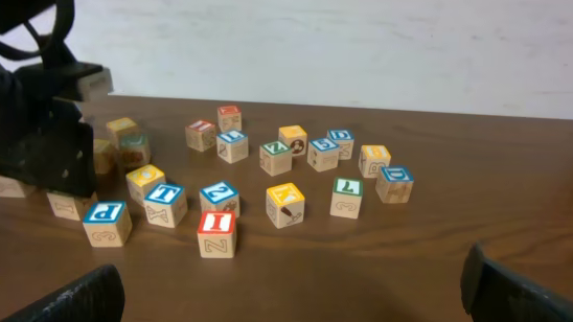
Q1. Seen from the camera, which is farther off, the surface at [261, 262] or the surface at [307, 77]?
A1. the surface at [307, 77]

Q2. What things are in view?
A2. I can see wooden letter blocks, a dark brown surface, a pale wall and black robot or gripper parts.

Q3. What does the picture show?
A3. Small wooden blocks with coloured faces, some with letters, are scattered on a dark brown surface in front of a pale wall, with black robot parts at the edges.

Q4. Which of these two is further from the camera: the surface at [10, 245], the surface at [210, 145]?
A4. the surface at [210, 145]

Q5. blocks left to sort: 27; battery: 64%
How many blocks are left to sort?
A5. There are 27 blocks left to sort.

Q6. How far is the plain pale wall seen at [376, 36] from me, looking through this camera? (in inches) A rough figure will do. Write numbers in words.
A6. twenty-two inches

